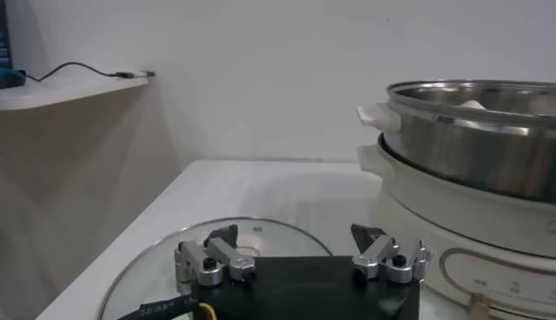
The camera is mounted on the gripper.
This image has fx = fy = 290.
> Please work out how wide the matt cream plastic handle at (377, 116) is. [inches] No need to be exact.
Roughly 2 in.
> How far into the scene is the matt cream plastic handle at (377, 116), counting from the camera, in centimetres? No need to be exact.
Close to 34 cm.
